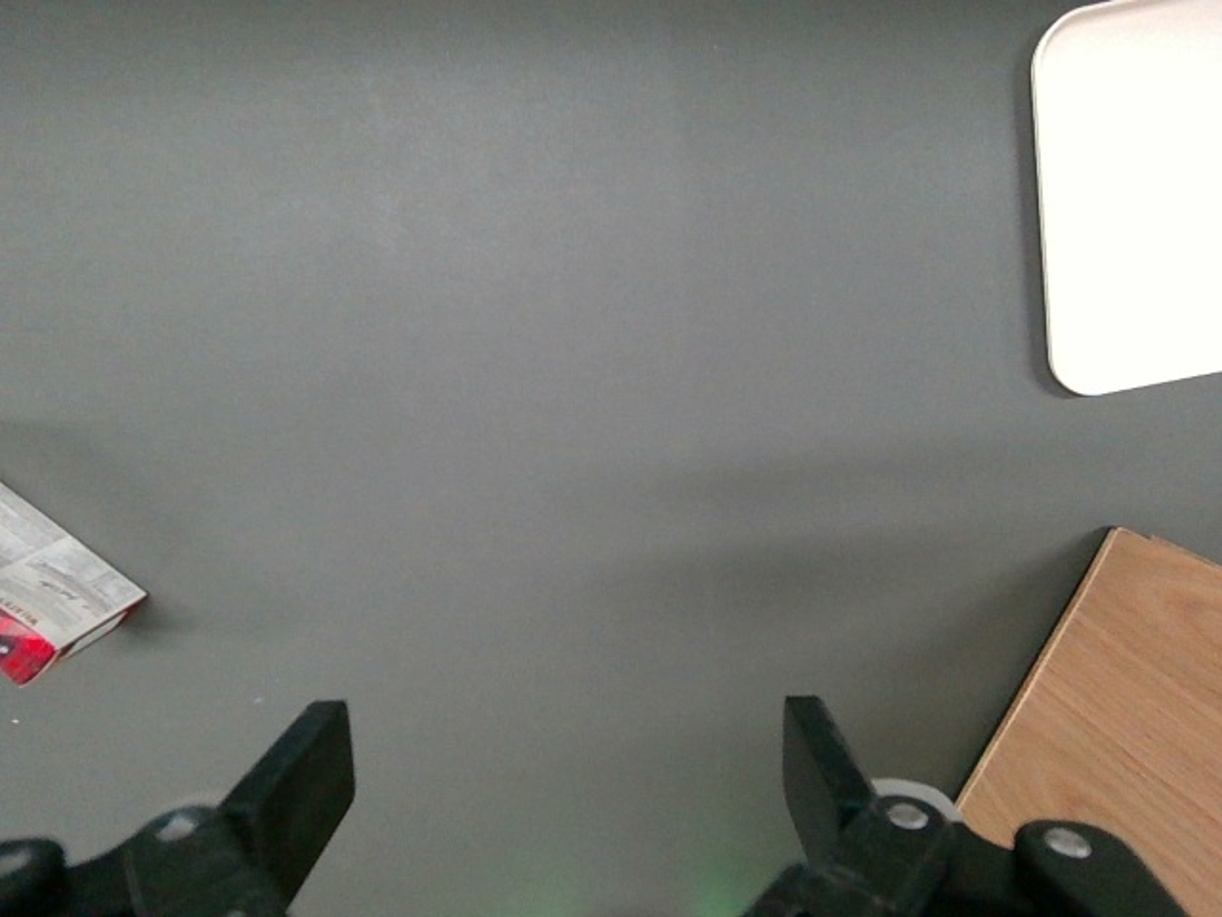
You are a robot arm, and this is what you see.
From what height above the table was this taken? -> The camera is at 556mm.
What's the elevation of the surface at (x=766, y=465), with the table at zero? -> It's 0mm up.
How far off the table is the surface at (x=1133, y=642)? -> It's 75mm up.
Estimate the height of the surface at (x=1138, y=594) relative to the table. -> It's 57mm up.
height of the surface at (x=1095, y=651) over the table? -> It's 52mm up.
